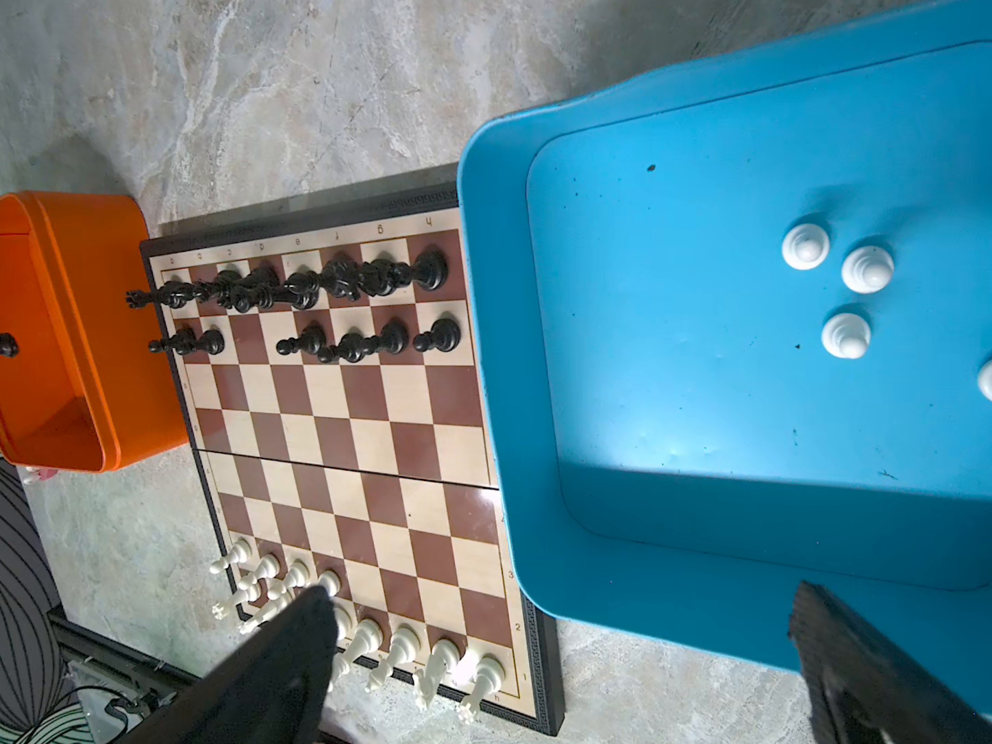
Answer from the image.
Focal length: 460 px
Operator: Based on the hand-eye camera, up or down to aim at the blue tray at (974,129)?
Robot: up
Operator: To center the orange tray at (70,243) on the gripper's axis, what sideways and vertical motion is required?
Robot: 319 mm to the left, then 8 mm up
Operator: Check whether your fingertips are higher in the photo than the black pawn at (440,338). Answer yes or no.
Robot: no
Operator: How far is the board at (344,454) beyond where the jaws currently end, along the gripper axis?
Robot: about 166 mm
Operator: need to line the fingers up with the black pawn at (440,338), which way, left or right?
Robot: left
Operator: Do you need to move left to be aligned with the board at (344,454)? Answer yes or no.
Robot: yes
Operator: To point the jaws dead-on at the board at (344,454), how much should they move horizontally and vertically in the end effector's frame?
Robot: 130 mm to the left, then 95 mm down
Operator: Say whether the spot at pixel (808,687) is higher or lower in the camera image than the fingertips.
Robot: lower
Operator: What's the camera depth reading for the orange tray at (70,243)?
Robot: about 304 mm
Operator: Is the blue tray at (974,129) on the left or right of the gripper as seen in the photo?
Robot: right
